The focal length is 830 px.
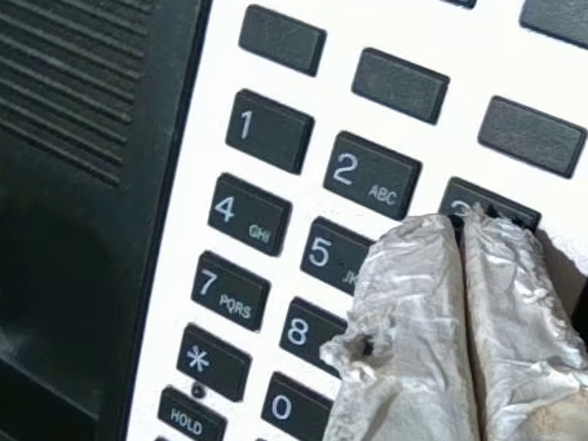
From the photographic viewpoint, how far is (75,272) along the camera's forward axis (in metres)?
0.167

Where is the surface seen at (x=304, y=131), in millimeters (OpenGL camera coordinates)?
(2, 13, -131)

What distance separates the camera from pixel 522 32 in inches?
4.40

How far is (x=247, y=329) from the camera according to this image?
0.141 meters

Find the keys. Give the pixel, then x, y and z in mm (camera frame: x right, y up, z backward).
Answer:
[279, 211], at (-2, 1, -135)

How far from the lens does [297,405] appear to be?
137mm

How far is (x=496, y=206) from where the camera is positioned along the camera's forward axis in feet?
0.380

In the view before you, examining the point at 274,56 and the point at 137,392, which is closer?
the point at 274,56

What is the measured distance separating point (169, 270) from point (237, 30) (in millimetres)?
43

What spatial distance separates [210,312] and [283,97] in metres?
0.039

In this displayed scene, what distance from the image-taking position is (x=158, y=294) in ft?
0.493

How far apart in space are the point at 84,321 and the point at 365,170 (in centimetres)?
7.2

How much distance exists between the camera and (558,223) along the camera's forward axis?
0.111 m

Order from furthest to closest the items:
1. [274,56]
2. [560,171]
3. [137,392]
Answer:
[137,392]
[274,56]
[560,171]

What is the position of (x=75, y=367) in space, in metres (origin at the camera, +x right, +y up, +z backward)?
(-0.045, -0.031, -0.173)

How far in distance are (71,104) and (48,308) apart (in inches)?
1.74

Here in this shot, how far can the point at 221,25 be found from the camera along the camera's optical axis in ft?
0.453

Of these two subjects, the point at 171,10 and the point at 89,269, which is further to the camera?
the point at 89,269
